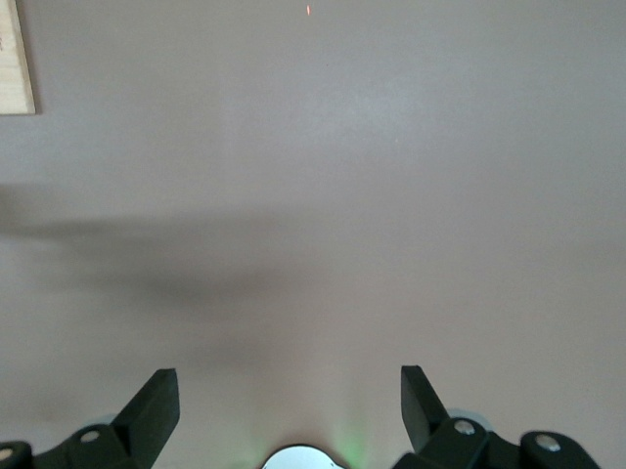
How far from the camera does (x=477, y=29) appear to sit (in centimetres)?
55.4

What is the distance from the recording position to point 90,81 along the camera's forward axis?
558 mm

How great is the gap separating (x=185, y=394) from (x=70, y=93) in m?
0.525

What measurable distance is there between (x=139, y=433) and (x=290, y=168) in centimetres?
50.3

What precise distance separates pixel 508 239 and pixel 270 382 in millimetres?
474

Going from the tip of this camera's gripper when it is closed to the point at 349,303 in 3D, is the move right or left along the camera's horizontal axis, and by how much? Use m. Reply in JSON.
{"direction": "right", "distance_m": 0.068}

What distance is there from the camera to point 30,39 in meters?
0.544

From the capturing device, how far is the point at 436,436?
104mm

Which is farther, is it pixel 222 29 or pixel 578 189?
pixel 578 189

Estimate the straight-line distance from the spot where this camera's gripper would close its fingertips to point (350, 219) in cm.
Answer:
45.9

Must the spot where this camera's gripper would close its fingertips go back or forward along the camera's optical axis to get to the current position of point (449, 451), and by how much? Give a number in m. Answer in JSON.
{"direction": "back", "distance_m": 0.070}

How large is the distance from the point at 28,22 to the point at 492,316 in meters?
0.851

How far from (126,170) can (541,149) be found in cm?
65.2

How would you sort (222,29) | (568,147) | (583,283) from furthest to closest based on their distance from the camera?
(583,283) > (568,147) > (222,29)

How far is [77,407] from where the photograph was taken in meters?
0.670

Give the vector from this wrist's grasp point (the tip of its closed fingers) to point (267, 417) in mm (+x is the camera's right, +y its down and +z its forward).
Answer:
(-76, 270, 519)

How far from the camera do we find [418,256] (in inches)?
24.63

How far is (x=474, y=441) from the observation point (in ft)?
0.322

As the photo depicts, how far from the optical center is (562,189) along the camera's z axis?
1.992 ft

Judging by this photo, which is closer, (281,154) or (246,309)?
(281,154)

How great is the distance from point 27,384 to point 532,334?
0.890 m

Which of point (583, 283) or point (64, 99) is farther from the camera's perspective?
point (583, 283)

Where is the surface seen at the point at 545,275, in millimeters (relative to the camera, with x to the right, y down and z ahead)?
(390, 66, 637)

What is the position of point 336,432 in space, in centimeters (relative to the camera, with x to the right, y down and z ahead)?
(4.0, 36.2, 69.3)

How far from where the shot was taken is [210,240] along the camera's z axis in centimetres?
61.2

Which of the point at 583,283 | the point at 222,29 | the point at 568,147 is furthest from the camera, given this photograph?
the point at 583,283

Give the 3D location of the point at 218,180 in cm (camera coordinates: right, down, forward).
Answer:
(-15.2, -8.7, 59.2)
